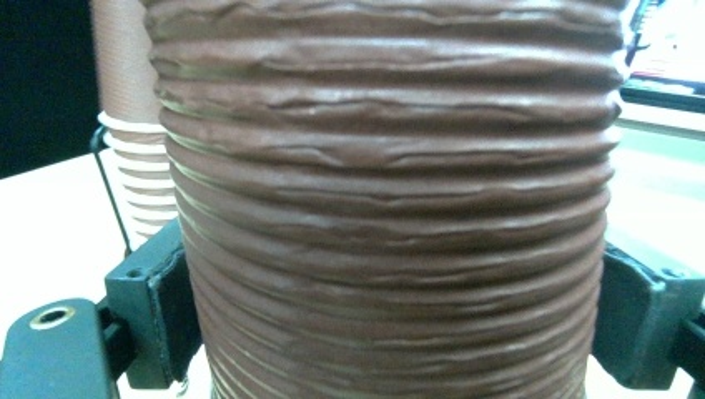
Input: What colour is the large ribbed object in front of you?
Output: Brown
Input: Quick one: the surface at [140, 102] or the ribbed wall seen at [391, 206], which is farther out from the camera?
Output: The surface at [140, 102] is the farther one.
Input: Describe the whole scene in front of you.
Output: A large object with a ribbed, wrinkled surface fills the middle of the view, with a dark gripper pad on either side of it. Behind it on the left is what looks like a stack of cups with pale rims. The surroundings are bright and washed out, with a black area at the upper left.
Input: Find the distance between the surface at [667, 100] and the ribbed wall seen at [391, 206].
Output: Around 122 centimeters.
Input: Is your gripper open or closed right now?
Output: Open, with its pads apart on either side of an object
